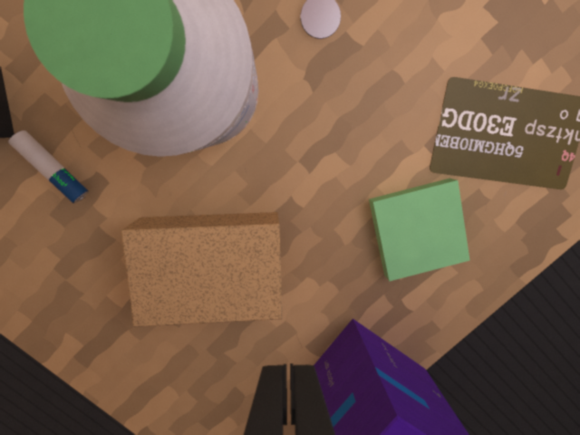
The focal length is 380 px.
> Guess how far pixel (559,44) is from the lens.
It's roughly 21.4 cm from the lens.
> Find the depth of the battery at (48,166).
20.3 cm, roughly.
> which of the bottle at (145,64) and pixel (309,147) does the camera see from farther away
The farther one is pixel (309,147).
